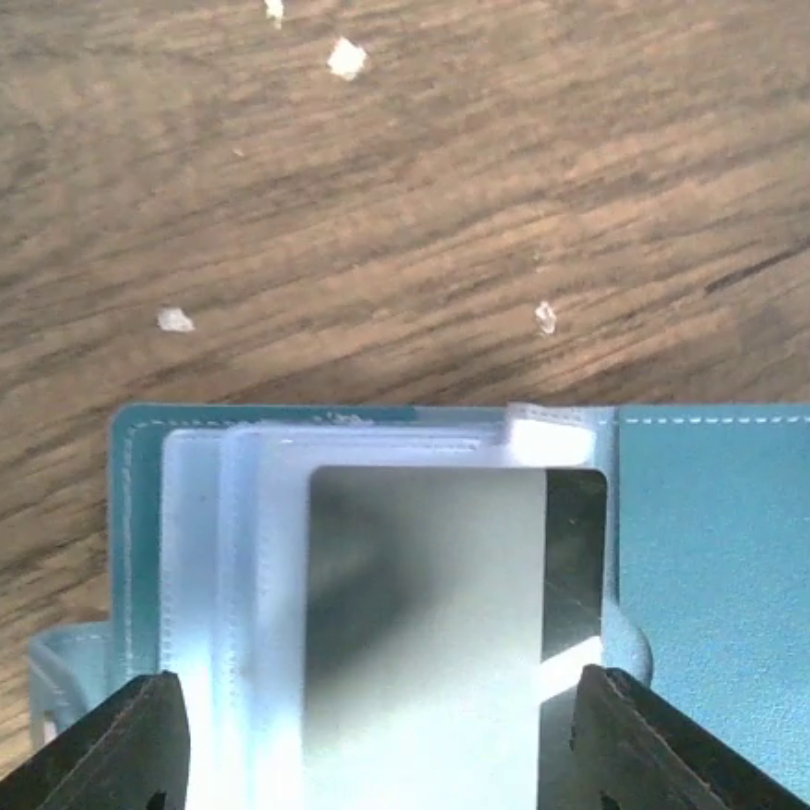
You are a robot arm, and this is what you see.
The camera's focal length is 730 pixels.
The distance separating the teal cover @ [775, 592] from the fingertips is 8.6cm.
